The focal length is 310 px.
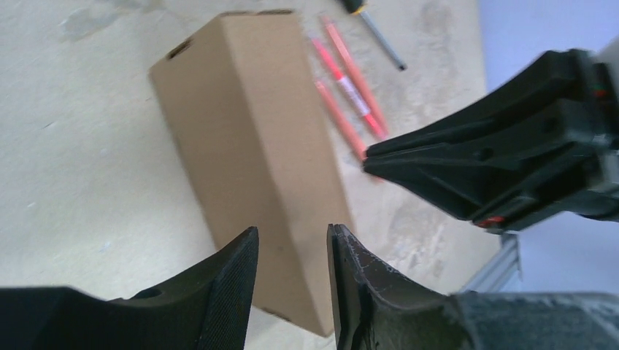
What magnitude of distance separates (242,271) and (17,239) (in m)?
0.15

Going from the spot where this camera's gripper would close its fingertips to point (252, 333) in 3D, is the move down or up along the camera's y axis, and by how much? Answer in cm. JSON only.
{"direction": "down", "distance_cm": 10.5}

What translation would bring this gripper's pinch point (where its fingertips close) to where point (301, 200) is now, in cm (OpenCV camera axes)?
(0.1, -1.2, 2.1)

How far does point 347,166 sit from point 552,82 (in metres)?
0.20

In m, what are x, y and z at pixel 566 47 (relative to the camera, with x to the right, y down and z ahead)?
(0.395, -0.204, 0.487)

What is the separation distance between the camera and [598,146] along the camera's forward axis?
0.13m

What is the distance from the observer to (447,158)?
181mm

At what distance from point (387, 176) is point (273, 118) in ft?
0.32

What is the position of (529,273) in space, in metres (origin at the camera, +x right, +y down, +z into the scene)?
(0.429, 0.191, 0.618)

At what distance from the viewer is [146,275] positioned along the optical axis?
20.7 centimetres

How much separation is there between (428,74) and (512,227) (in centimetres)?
29.0

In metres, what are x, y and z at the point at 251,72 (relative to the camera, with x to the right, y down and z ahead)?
(-0.030, -0.050, 0.150)

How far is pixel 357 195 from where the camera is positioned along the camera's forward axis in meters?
0.34

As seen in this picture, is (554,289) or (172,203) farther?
(554,289)

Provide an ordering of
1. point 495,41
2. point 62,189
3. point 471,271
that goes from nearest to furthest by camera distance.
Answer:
point 62,189 < point 471,271 < point 495,41

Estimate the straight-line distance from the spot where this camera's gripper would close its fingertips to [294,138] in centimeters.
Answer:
4.9

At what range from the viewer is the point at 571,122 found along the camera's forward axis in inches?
5.29

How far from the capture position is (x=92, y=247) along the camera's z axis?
0.19 metres

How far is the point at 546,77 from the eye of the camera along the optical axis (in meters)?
0.15

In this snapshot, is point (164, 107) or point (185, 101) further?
point (164, 107)

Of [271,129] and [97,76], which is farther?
[97,76]

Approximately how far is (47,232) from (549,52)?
284 millimetres

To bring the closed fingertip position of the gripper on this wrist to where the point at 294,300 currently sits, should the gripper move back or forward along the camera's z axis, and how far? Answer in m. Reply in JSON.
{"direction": "forward", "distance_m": 0.036}

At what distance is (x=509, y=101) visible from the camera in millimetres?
167

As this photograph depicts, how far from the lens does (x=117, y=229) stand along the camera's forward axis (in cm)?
19.7

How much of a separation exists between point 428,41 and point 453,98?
0.10 meters

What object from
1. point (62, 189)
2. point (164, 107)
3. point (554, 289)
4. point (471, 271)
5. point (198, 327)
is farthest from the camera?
point (554, 289)
